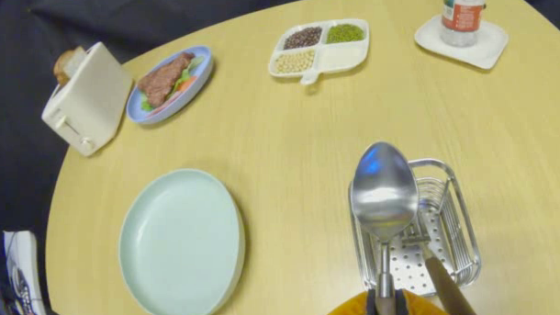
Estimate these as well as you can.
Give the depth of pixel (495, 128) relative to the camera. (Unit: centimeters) Looks like 27.2 centimeters.
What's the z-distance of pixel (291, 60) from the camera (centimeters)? About 45.4 centimeters.
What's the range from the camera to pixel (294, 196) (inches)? Somewhere near 12.7 inches.
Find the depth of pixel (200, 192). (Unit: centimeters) About 36.4 centimeters from the camera.
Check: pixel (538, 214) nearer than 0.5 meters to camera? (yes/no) Yes
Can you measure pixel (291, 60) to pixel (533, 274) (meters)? The distance is about 0.462 meters.
